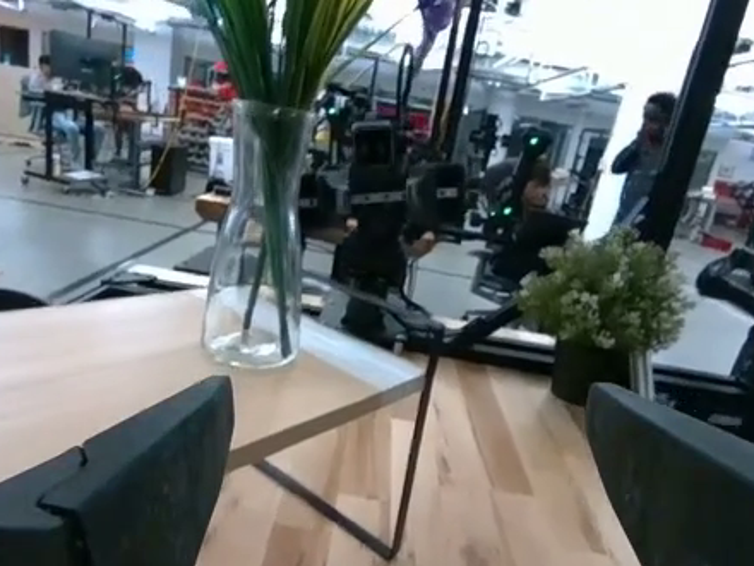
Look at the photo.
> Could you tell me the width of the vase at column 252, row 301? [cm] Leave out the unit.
4.3
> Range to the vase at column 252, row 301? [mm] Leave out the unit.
310
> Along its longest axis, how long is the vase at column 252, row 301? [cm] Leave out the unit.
14.2
